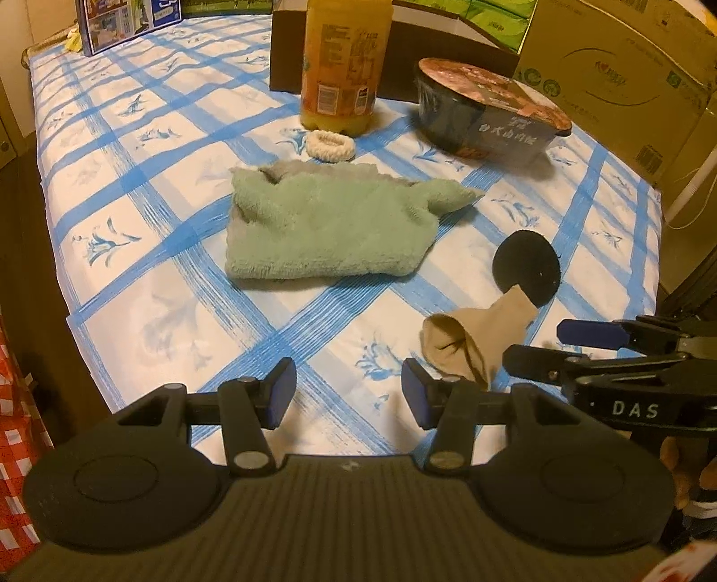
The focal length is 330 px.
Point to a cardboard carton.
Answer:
(628, 80)

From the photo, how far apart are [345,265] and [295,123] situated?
0.224 m

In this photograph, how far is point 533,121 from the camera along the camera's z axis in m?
0.293

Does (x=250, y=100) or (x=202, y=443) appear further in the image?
(x=250, y=100)

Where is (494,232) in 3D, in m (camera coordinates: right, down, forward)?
(0.140, -0.049, 0.299)

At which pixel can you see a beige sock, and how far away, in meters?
[471,340], 0.203 meters

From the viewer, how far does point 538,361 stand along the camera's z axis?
156mm

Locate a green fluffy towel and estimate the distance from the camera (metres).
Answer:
(326, 228), 0.232 metres

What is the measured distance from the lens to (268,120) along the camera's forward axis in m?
0.347

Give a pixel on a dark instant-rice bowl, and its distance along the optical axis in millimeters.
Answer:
(488, 117), 297 millimeters

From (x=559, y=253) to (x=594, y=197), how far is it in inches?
7.42

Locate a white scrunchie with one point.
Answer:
[329, 146]

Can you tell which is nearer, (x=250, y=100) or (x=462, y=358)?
(x=462, y=358)

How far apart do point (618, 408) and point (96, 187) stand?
0.426 m

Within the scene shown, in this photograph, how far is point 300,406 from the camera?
7.49 inches

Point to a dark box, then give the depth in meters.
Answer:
[403,49], 0.346 meters

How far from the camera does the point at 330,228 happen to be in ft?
0.767

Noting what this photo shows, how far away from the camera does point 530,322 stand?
0.779 feet

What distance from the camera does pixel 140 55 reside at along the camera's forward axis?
466 mm

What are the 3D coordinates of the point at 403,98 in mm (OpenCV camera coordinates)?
(76, -261, 416)

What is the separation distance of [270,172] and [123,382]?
0.648 feet

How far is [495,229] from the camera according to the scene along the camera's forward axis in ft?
0.989

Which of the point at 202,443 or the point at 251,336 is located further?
the point at 251,336
